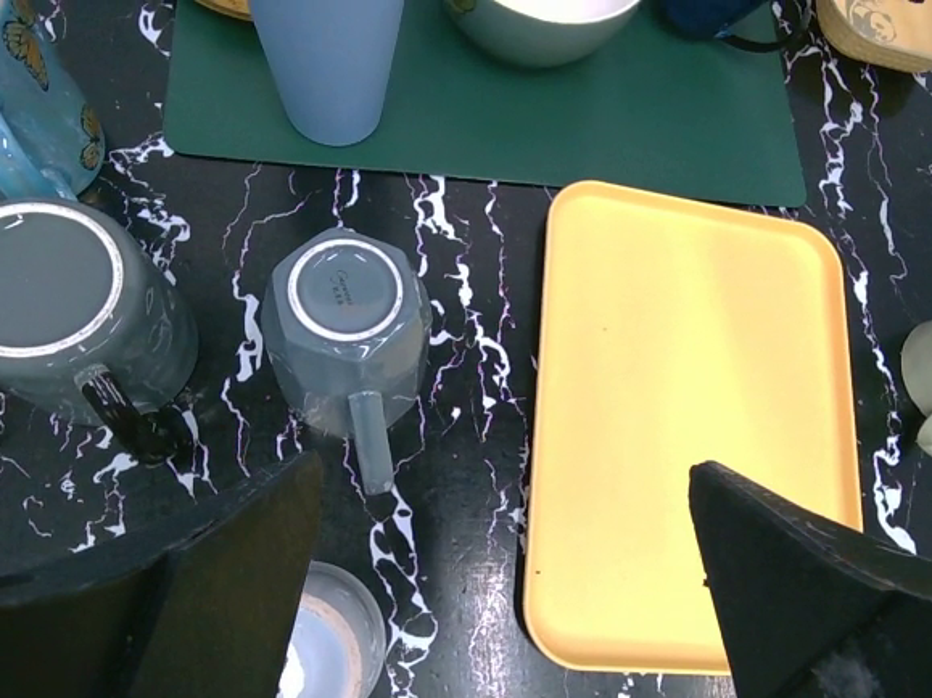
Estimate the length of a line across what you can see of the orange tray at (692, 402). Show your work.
Real size: about 30.9 cm
Edge pixels: (684, 672), (715, 207)
Apparent size = sqrt((715 - 684)^2 + (672 - 207)^2) = 466 px
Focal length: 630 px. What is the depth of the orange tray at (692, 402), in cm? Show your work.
Depth = focal length * real size / apparent size = 630 * 30.9 / 466 = 41.8 cm
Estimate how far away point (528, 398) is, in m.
0.387
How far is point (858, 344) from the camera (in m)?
0.455
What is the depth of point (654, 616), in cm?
36.8
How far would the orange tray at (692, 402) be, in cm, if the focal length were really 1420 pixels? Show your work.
Depth = focal length * real size / apparent size = 1420 * 30.9 / 466 = 94.2 cm
